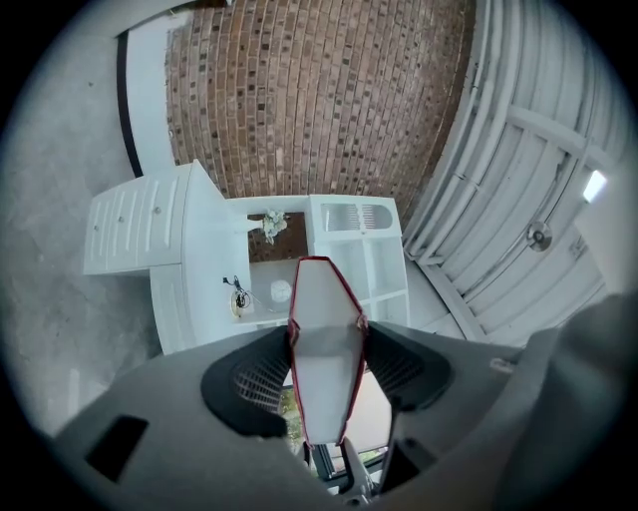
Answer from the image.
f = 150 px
Operator: Checking: how far is the book at pixel column 325, row 349 from my camera right now?
(a) 8.2cm
(b) 13.4cm
Robot: a
Operator: Quick sanity check: pixel column 210, row 339 more than 23cm out from the camera?
(a) Yes
(b) No
Robot: a
Operator: What's the distance from my viewpoint to pixel column 195, row 279?
(a) 17.9cm
(b) 28.4cm
(c) 11.3cm
(d) 44.9cm
Robot: d
Operator: Which is further into the scene, pixel column 377, row 150 or pixel column 459, row 272?
(a) pixel column 459, row 272
(b) pixel column 377, row 150
Robot: a
Operator: Range to pixel column 424, row 247?
(a) 1694.5cm
(b) 160.6cm
(c) 772.5cm
(d) 352.2cm
Robot: b
Operator: Distance from camera: which is greater, pixel column 230, row 152 or pixel column 413, row 315?
(a) pixel column 413, row 315
(b) pixel column 230, row 152
Robot: a
Operator: Pixel column 210, row 339 from the book at pixel column 325, row 349, distance?
(a) 64.9cm
(b) 170.3cm
(c) 105.1cm
(d) 40.1cm
Robot: a
